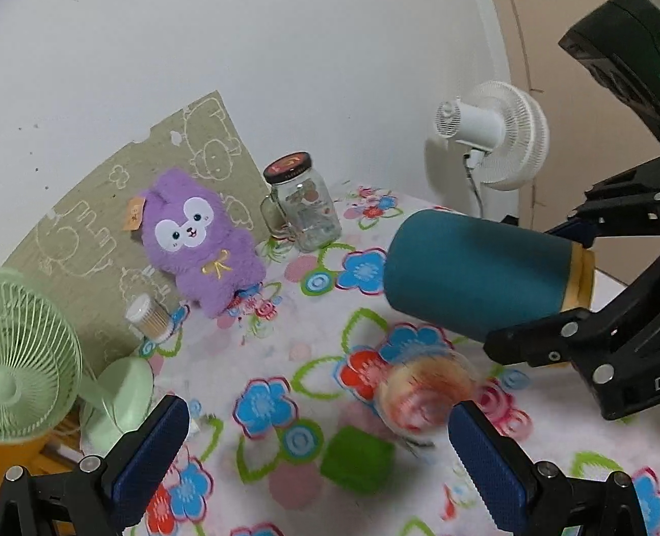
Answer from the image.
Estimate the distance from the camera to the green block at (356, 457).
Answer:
245 millimetres, roughly.
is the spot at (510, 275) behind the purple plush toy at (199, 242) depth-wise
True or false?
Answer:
False.
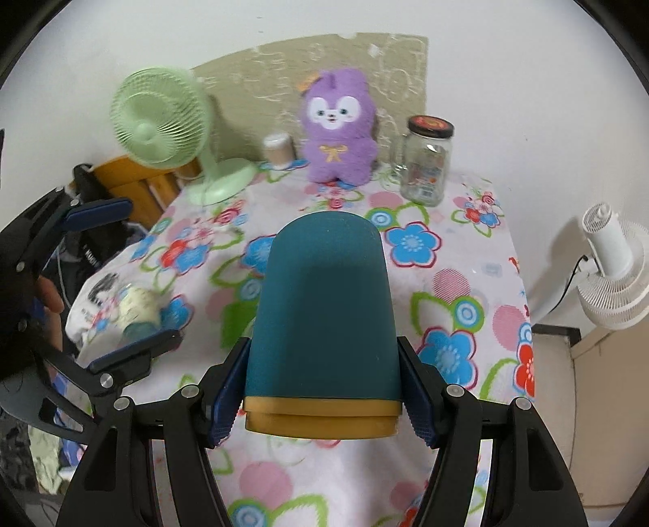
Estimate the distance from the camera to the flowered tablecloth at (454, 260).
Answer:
315 millimetres, roughly.
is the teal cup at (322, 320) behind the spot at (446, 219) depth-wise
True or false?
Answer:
False.
